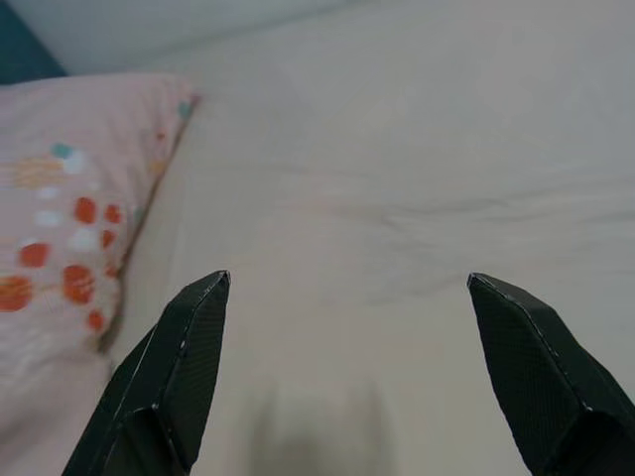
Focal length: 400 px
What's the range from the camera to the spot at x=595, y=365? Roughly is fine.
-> 3 inches
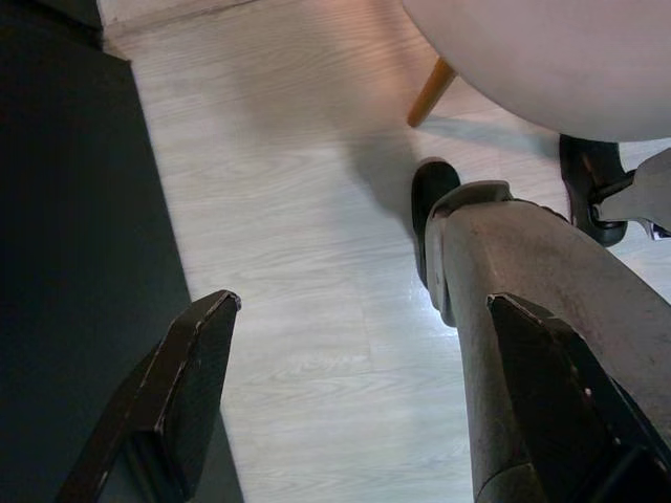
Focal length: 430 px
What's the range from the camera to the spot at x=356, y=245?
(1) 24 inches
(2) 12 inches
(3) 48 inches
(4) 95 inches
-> (1)
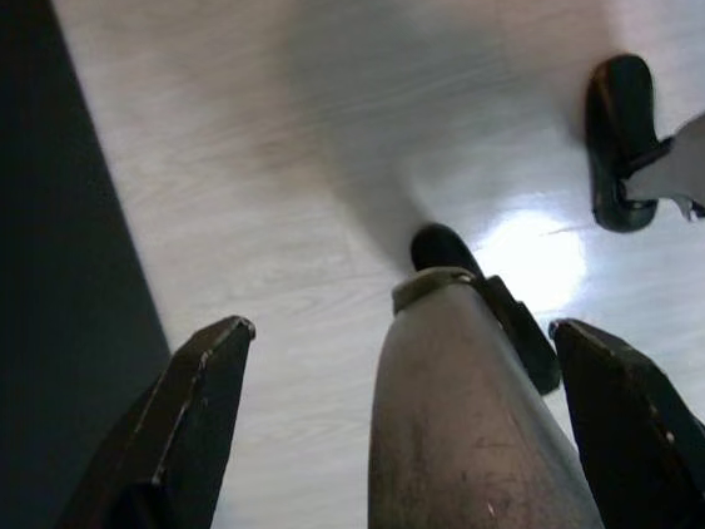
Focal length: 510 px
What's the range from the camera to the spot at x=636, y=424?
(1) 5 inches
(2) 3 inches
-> (2)
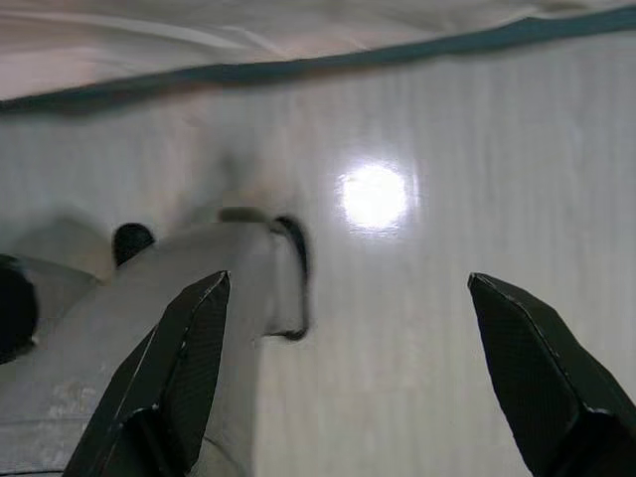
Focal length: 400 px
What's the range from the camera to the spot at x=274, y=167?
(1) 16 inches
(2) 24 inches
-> (2)
